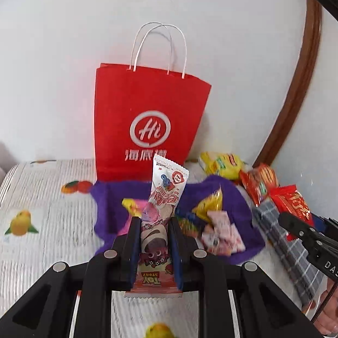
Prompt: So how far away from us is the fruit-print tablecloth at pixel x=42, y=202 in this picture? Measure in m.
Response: 0.291 m

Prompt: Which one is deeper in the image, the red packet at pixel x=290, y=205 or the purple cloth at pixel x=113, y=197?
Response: The purple cloth

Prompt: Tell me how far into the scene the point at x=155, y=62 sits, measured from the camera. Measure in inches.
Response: 13.4 in

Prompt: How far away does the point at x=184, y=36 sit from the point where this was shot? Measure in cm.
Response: 31.0 cm

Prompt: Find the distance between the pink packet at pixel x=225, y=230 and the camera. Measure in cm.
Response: 31.2 cm

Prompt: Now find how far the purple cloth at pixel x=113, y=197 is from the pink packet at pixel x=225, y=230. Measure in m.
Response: 0.242 m

